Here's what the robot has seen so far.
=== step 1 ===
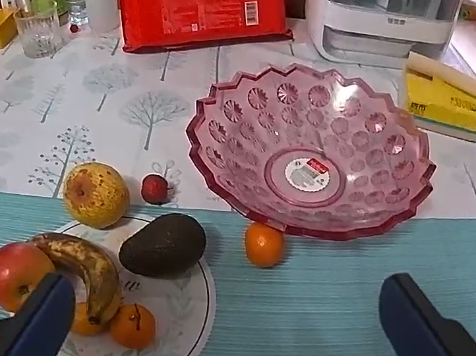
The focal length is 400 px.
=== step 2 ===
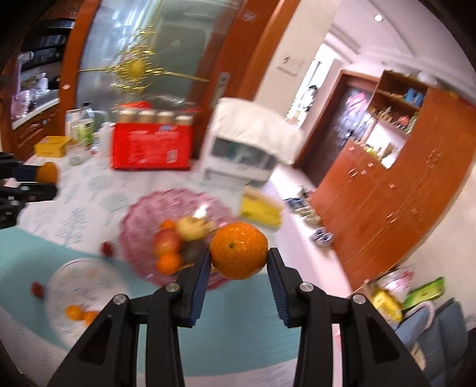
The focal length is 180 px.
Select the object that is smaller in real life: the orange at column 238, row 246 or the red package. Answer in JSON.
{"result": "orange"}
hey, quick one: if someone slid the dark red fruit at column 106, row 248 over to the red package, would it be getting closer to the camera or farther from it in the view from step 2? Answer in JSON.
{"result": "farther"}
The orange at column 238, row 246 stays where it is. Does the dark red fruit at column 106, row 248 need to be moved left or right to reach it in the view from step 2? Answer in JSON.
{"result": "right"}
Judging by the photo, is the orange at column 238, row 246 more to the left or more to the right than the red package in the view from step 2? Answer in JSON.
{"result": "right"}
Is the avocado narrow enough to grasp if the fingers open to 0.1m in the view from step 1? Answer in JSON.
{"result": true}
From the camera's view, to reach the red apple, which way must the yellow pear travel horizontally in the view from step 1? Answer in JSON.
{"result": "left"}
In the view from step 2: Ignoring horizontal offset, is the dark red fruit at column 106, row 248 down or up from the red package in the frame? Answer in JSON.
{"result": "down"}
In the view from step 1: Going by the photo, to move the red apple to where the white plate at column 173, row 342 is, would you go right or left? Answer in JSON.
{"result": "right"}
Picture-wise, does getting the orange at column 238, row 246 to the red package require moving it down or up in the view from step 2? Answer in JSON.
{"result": "up"}
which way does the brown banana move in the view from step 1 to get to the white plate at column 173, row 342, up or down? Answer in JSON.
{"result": "down"}
